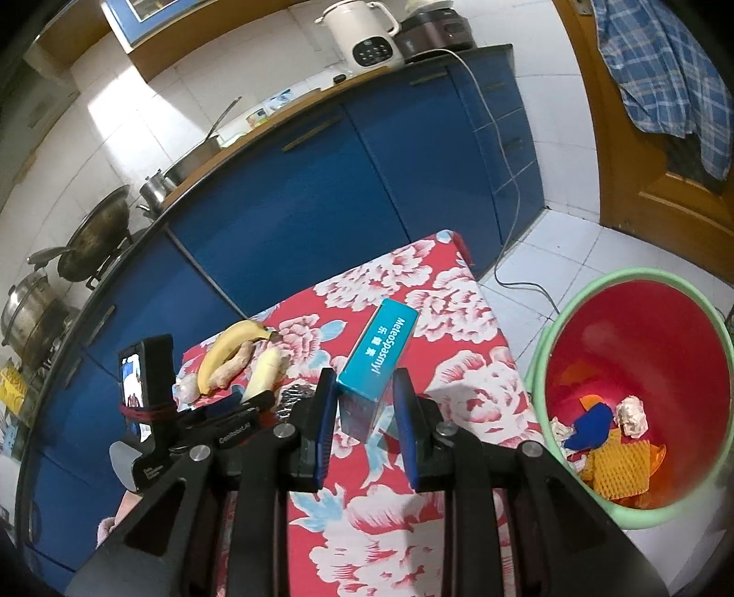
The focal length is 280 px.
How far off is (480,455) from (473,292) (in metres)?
0.23

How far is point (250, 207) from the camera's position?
53.5cm

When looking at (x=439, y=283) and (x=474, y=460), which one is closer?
(x=474, y=460)

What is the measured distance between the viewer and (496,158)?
31.98 inches

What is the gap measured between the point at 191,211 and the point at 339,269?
0.38 metres

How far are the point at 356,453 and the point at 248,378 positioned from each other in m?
0.21

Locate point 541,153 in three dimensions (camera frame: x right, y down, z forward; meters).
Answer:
(0.753, -0.642, 0.902)

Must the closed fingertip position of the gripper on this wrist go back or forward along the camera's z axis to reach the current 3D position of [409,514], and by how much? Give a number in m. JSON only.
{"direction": "forward", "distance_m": 0.030}

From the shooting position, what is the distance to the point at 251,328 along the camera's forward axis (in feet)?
1.30

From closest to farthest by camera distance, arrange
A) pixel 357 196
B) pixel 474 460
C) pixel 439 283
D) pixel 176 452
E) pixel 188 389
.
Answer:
pixel 474 460, pixel 176 452, pixel 439 283, pixel 188 389, pixel 357 196

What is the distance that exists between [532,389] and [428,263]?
0.655 ft

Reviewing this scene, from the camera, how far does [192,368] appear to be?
1.515ft

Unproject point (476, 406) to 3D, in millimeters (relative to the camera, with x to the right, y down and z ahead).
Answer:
(87, 79, 197)

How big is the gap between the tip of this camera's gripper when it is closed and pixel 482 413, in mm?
117

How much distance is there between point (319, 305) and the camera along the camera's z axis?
15.48 inches

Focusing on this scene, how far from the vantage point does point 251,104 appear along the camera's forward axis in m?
0.80

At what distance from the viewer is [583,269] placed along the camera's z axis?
805mm

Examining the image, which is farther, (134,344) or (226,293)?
(226,293)

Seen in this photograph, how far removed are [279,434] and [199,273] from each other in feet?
1.89

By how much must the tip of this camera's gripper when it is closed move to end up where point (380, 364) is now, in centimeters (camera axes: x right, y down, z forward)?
(0.5, -1.0, -0.8)

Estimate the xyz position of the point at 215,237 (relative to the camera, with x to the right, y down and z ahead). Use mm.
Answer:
(-314, -140, 523)

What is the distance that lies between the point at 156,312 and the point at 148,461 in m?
0.51

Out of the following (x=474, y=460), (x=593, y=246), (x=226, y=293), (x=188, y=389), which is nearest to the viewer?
(x=474, y=460)

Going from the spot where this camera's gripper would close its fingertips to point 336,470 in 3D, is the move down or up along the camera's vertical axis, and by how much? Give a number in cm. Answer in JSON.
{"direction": "down", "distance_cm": 10.5}

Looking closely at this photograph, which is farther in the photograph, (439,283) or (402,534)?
(439,283)

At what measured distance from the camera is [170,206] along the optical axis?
0.43 meters

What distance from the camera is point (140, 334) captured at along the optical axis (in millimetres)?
501
